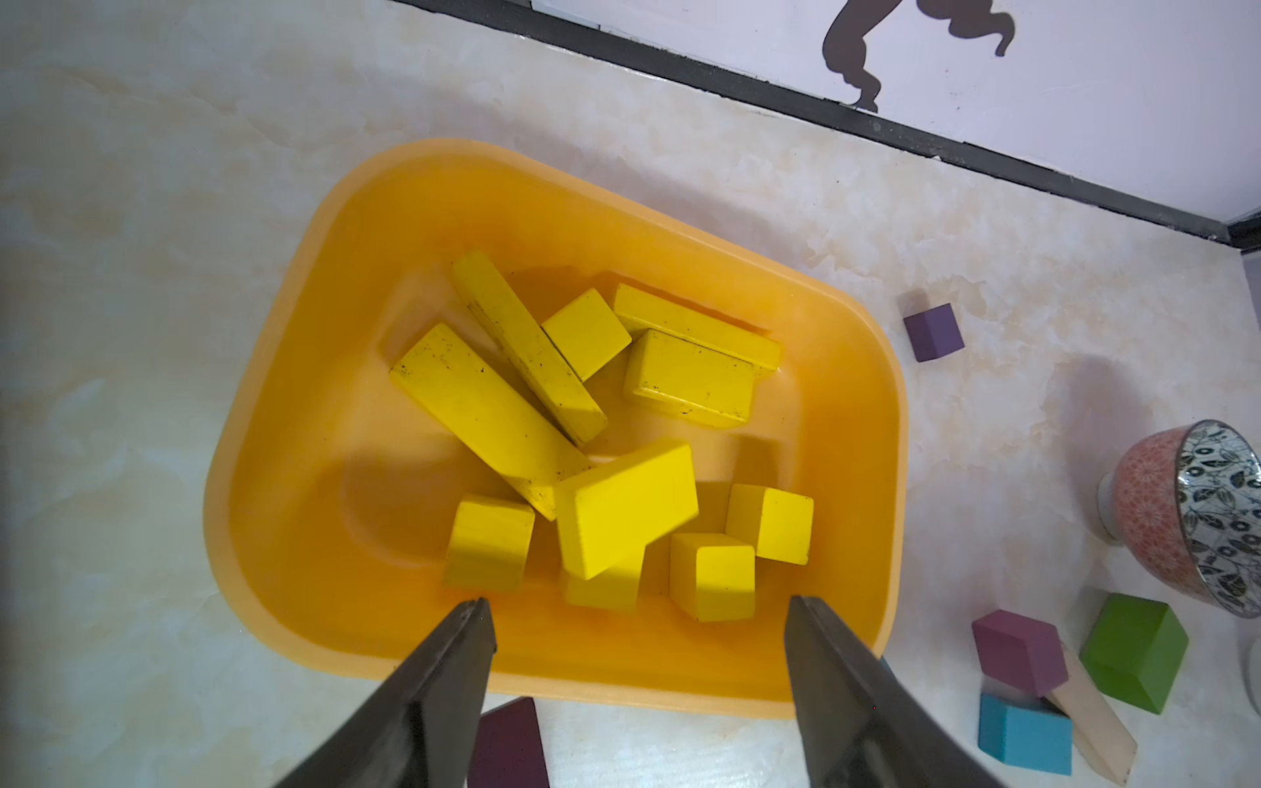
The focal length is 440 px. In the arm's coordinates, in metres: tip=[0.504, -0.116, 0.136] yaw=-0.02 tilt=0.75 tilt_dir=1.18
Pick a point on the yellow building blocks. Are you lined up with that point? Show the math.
Yellow building blocks: at (624, 511)
Where the gripper would land if lowered vertically: (579, 572)
Offset right in the image ≈ 0.017 m
Offset up in the image ≈ 0.018 m
Image right, in the arm's axes = (cos(yaw), sin(yaw)) = (cos(-0.02), sin(-0.02)) = (1.000, -0.020)
Image up, in the arm's axes = (-sin(yaw), cos(yaw)) = (0.020, 1.000)
Move = offset right * image right + offset up * image up = 0.017 * (1.000, -0.020) + 0.018 * (0.020, 1.000) = (0.017, 0.018) m
New position = tip + move = (0.504, -0.116) + (0.017, 0.018) = (0.521, -0.098) m
Length of the move = sqrt(0.017^2 + 0.018^2) = 0.025 m
Lined up (within 0.02 m)? 0.025 >= 0.02, so no
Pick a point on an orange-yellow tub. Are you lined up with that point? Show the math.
Orange-yellow tub: at (286, 423)
Where the gripper would land if lowered vertically: (579, 572)
Offset right in the image ≈ -0.093 m
Offset up in the image ≈ 0.045 m
Image right, in the arm's axes = (cos(yaw), sin(yaw)) = (cos(-0.02), sin(-0.02)) = (1.000, -0.020)
Image up, in the arm's axes = (-sin(yaw), cos(yaw)) = (0.020, 1.000)
Move = offset right * image right + offset up * image up = -0.093 * (1.000, -0.020) + 0.045 * (0.020, 1.000) = (-0.092, 0.047) m
New position = tip + move = (0.504, -0.116) + (-0.092, 0.047) = (0.412, -0.069) m
Length of the move = sqrt((-0.092)^2 + 0.047^2) = 0.103 m
Lined up (within 0.02 m)? 0.103 >= 0.02, so no
